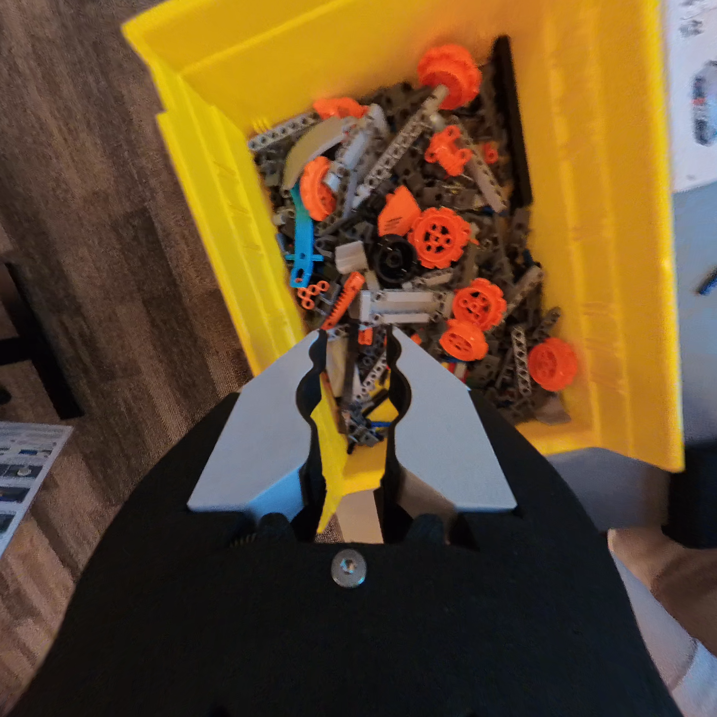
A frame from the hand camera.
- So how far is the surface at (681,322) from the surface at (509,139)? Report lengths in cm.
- 19.9 centimeters
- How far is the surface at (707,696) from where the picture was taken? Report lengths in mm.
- 177 millimeters
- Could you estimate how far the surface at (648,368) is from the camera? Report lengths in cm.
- 16.3 centimeters
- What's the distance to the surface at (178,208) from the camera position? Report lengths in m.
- 0.927 meters
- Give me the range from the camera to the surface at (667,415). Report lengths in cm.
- 16.0 centimeters
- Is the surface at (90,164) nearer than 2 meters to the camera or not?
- yes
